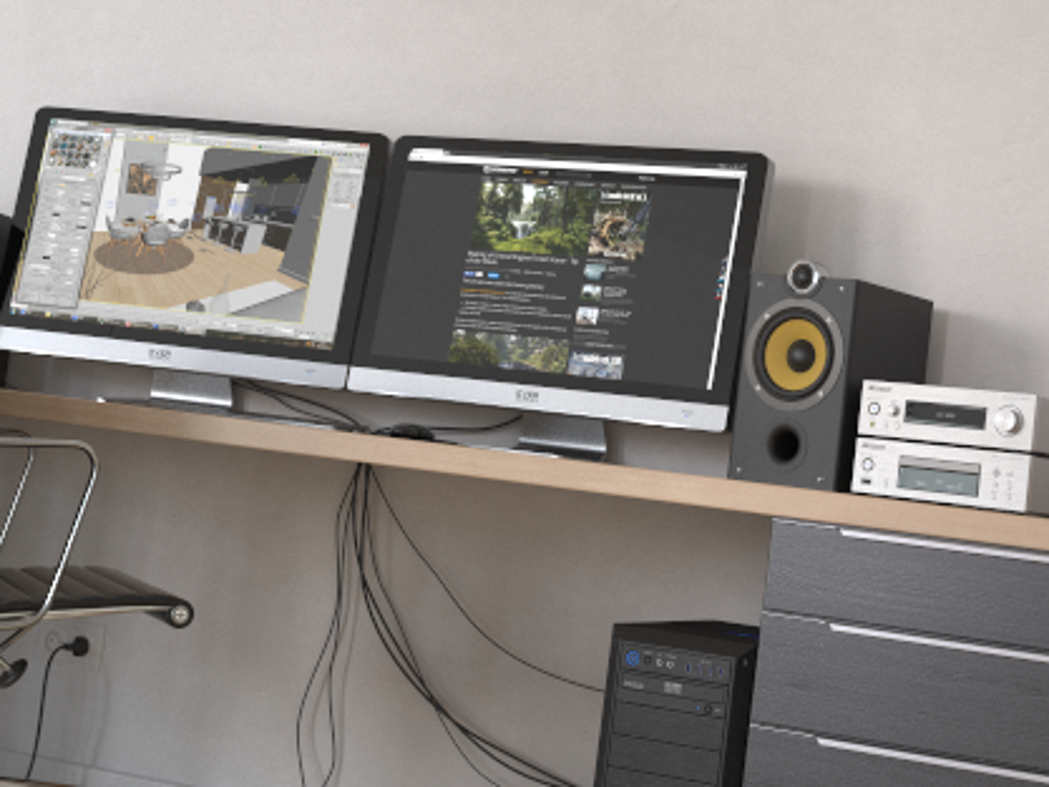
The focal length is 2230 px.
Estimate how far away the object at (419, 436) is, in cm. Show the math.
Edges: (347, 431), (503, 445)
Physical size ≈ 24.5 cm
Size in pixels = √((503 - 347)² + (445 - 431)²) = 157 px
Distance = focal length · physical size / size in pixels = 2230 · 24.5 / 157 = 348.0 cm
